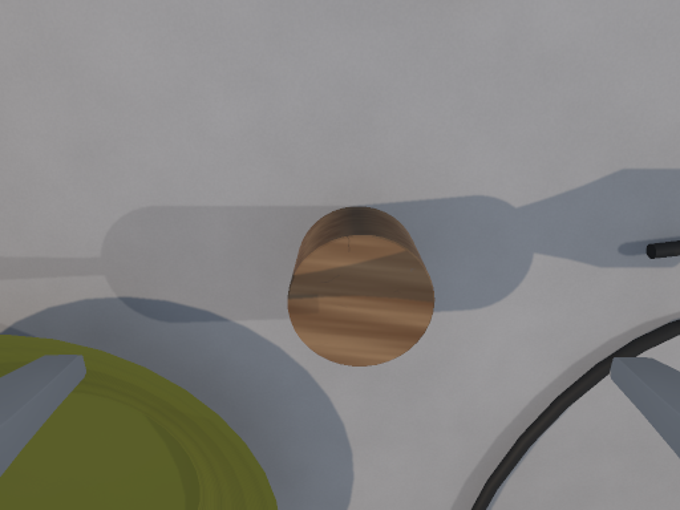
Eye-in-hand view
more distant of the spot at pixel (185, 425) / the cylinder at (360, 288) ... The spot at pixel (185, 425).
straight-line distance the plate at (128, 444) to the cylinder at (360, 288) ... 12 cm.
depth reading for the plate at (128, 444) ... 16 cm.
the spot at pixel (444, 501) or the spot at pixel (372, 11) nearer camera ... The spot at pixel (372, 11).
